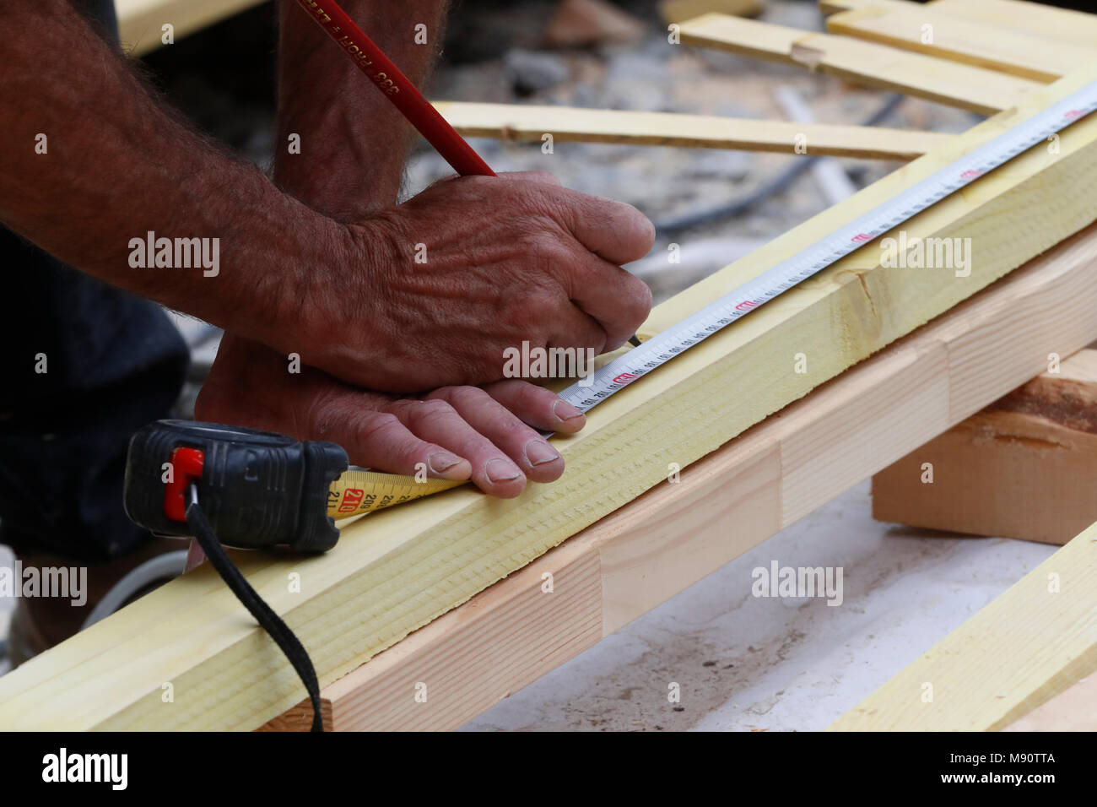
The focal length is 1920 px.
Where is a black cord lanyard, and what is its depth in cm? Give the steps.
Location: (255, 603)
Endpoints: (189, 489), (322, 728)
Size in pixels = sqrt((322 - 189)^2 + (728 - 489)^2) = 274 px
Physical size ≈ 10.3 cm
Depth = focal length * physical size / size in pixels = 1920 * 10.3 / 274 = 72.2 cm
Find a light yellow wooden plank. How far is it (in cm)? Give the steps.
Location: (684, 132)
Endpoints: (435, 105), (953, 136)
Size in pixels = sqrt((953 - 435)^2 + (136 - 105)^2) = 519 px
Physical size ≈ 34.8 cm
Depth = focal length * physical size / size in pixels = 1920 * 34.8 / 519 = 128.7 cm
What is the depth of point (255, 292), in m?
0.831
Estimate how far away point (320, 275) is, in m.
0.851
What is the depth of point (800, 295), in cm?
93.2
